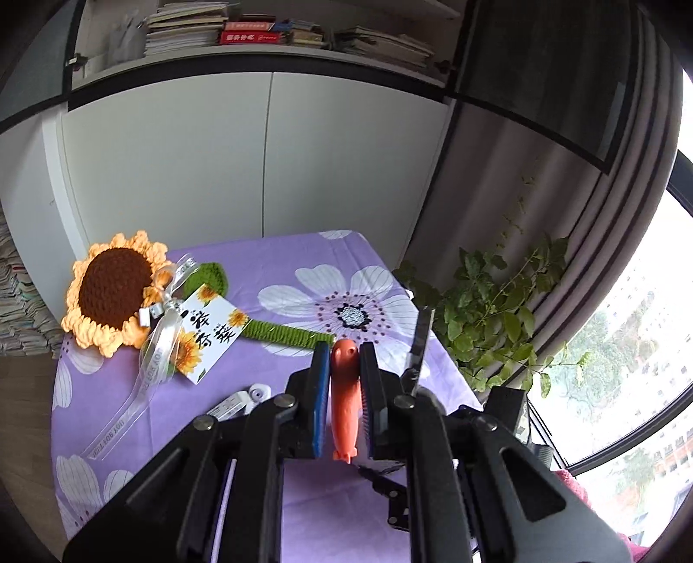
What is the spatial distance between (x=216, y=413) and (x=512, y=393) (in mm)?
277

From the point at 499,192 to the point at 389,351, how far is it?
60.2 centimetres

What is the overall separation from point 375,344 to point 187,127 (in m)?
0.575

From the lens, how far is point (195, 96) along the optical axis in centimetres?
38.7

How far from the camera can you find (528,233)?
588 mm

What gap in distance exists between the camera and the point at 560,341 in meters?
0.547

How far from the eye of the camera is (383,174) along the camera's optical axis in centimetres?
74.3

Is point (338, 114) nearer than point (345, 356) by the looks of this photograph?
No

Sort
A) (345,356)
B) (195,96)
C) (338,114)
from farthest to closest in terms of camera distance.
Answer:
1. (338,114)
2. (195,96)
3. (345,356)

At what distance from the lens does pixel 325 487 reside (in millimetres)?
210

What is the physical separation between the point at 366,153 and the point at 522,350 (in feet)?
2.243

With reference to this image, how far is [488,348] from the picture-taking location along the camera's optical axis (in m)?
0.642

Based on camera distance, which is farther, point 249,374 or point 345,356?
point 249,374

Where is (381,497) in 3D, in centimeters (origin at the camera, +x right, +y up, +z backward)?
(3.5, -22.3, -20.8)

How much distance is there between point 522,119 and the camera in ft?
1.505

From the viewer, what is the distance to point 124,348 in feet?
0.858

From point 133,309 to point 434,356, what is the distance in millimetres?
422

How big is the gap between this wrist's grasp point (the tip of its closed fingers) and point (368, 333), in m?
0.248

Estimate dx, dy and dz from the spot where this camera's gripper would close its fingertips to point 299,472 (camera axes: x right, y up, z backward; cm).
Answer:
(-4.9, -15.9, -8.8)

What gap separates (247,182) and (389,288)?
1.426 feet

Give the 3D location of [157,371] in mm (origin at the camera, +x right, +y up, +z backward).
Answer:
(-212, -98, -227)

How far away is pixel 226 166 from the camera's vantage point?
0.538 metres

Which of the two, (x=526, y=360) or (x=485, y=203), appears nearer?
(x=526, y=360)

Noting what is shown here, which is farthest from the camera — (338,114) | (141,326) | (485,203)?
(485,203)

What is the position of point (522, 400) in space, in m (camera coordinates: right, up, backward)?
(0.125, -0.084, -0.146)

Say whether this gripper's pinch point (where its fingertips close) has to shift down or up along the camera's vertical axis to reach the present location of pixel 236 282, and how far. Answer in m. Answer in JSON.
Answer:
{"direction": "up", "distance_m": 0.036}

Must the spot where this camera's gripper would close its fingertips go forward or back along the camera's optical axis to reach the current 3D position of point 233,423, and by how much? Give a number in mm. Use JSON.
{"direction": "back", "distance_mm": 60}
